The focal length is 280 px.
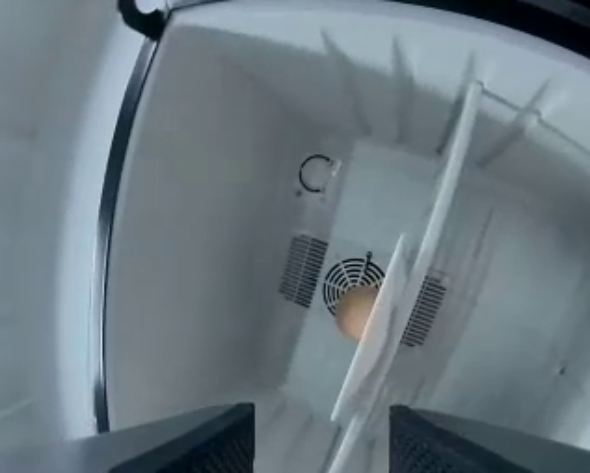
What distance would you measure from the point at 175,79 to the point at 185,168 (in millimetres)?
68

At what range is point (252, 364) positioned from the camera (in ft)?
1.212

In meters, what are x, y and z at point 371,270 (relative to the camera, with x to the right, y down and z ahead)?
(0.087, 0.039, 0.314)

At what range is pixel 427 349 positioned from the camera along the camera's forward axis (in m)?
0.298

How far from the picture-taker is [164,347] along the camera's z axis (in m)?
0.250

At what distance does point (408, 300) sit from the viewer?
5.99 inches

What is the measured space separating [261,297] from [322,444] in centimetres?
20.3

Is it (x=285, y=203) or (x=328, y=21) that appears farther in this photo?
(x=285, y=203)

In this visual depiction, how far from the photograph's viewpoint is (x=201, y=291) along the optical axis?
280 mm

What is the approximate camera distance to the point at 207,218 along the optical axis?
0.261 metres

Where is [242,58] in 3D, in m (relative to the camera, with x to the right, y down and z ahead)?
(-0.040, -0.136, 0.200)

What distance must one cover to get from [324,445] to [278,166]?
34.2 cm

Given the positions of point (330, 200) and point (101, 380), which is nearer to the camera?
point (101, 380)

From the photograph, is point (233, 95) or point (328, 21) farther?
point (233, 95)

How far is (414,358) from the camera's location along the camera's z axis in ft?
0.996

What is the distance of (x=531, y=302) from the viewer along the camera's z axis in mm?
250

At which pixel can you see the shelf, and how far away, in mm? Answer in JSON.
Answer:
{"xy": [451, 177], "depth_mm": 147}

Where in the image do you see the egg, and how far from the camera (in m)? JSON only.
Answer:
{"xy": [358, 308], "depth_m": 0.190}

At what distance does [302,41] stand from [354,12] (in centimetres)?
4.4
